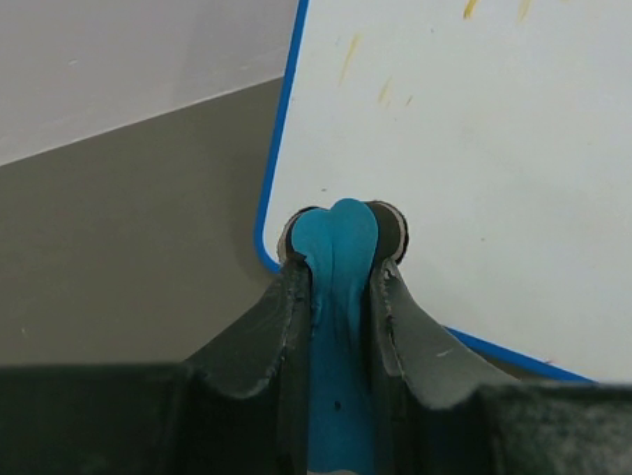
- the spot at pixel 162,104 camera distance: 0.463 m
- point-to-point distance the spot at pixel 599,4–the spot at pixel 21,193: 0.383 m
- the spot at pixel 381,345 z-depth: 0.092 m
